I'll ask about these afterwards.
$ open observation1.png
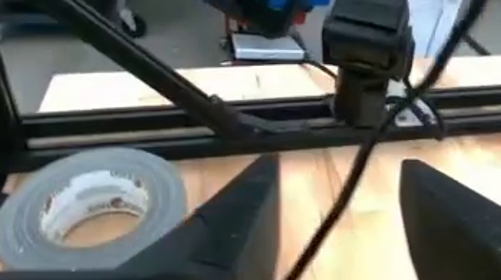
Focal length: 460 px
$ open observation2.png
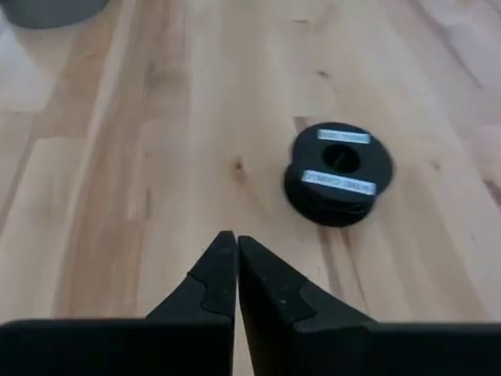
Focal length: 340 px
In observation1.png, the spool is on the left.
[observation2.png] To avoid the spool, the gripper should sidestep left.
